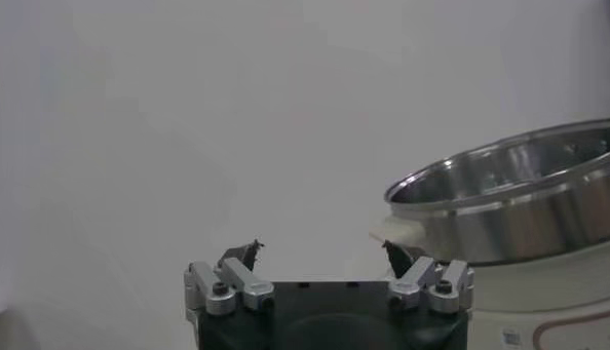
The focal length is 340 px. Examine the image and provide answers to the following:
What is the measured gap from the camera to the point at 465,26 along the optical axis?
0.790m

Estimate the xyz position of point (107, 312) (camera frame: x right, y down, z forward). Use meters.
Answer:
(-0.350, 0.243, 0.595)

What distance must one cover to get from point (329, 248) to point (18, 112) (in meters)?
0.597

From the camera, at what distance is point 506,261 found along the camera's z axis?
1.004 ft

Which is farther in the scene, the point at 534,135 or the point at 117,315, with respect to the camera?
the point at 117,315

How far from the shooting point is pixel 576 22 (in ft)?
2.930

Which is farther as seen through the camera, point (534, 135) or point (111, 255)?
point (111, 255)

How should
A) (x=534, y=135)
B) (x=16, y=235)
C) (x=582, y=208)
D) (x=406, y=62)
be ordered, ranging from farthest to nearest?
(x=406, y=62)
(x=16, y=235)
(x=534, y=135)
(x=582, y=208)

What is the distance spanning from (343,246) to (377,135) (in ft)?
0.795

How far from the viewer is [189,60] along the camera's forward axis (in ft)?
2.002

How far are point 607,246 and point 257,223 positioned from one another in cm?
50.8

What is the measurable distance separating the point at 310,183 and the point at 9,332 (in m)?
0.574

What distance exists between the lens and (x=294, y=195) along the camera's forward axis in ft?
2.197

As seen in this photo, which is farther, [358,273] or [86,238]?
[358,273]

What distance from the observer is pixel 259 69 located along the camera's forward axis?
2.113 feet

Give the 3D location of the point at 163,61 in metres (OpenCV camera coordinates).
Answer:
(-0.253, -0.204, 0.599)

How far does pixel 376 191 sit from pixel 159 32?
1.693ft

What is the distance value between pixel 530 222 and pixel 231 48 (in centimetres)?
55.0

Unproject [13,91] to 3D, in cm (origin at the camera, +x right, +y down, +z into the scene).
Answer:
(-48.0, -13.7, 54.8)

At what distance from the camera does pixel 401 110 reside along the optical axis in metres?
0.733

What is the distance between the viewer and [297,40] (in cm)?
66.4

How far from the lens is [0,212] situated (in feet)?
1.820

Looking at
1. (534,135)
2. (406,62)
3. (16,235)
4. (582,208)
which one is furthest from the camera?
(406,62)
